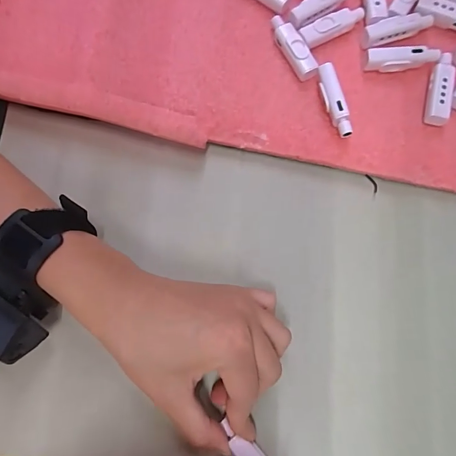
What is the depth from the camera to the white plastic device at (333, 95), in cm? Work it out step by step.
Edges: (322, 64), (346, 137)
Actual span across the view ~ 5.8 cm
Apparent span = sqrt((346 - 322)**2 + (137 - 64)**2) = 77 px
Focal length ~ 360 px
Depth = focal length * actual span / apparent span = 360 * 5.8 / 77 = 27.1 cm
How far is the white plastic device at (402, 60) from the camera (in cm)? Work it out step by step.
Edges: (364, 61), (440, 57)
Actual span across the view ~ 5.9 cm
Apparent span = sqrt((440 - 364)**2 + (61 - 57)**2) = 76 px
Depth = focal length * actual span / apparent span = 360 * 5.9 / 76 = 27.9 cm
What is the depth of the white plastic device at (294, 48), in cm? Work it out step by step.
Edges: (274, 16), (312, 77)
Actual span across the view ~ 5.6 cm
Apparent span = sqrt((312 - 274)**2 + (77 - 16)**2) = 72 px
Depth = focal length * actual span / apparent span = 360 * 5.6 / 72 = 28.0 cm
